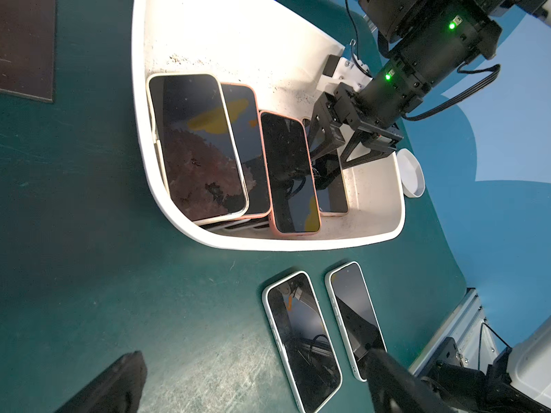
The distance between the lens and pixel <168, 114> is 0.216 m.
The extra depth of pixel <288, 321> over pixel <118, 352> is 0.093 m.
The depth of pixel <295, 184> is 0.289 m.
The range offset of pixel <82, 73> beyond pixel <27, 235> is 0.056 m.
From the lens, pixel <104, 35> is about 0.242 m away.
